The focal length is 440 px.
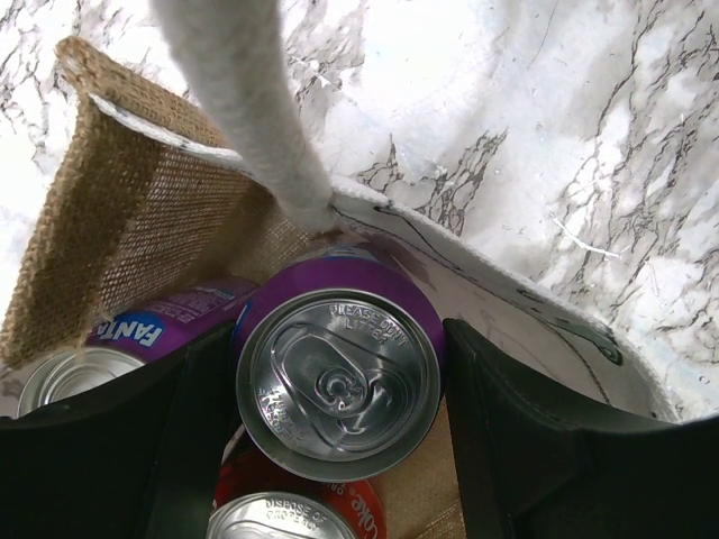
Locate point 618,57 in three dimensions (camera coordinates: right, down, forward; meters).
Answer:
(0.126, -0.108, 0.216)

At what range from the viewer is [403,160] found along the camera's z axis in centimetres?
22.9

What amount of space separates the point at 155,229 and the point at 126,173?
3.1 cm

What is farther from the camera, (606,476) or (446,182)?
(446,182)

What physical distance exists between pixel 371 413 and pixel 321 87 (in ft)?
0.573

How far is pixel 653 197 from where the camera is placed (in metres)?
0.225

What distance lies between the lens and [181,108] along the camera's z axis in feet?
0.377

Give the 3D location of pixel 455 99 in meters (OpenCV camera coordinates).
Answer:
(0.047, -0.089, 0.223)

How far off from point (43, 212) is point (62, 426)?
0.045 metres

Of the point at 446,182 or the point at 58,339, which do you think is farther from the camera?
the point at 446,182

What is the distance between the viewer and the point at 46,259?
91 mm

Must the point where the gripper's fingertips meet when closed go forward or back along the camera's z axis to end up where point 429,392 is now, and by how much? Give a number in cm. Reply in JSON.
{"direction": "back", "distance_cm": 3.4}

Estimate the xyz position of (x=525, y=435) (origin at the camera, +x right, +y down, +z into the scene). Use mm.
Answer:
(27, 26, 73)

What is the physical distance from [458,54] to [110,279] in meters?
0.190

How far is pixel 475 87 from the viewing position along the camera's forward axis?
8.71 inches

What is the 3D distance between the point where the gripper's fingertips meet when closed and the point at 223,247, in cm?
10.3

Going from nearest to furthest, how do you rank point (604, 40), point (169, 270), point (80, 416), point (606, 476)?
point (606, 476) < point (80, 416) < point (169, 270) < point (604, 40)

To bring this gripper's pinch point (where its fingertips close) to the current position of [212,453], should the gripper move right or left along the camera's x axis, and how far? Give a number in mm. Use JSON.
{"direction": "left", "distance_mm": 34}

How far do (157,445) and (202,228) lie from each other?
10.6cm

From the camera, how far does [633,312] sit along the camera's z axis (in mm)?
234

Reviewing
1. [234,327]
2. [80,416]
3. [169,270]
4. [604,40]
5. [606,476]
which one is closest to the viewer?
[606,476]

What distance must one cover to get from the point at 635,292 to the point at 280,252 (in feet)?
0.624

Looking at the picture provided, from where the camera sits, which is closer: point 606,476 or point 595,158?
point 606,476

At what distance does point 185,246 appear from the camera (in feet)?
0.546

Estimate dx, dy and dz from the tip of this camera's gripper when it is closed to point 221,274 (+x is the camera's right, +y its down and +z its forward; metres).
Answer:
(-0.067, -0.019, 0.080)

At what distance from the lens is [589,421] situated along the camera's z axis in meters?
0.066

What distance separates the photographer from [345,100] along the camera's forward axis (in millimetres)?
226
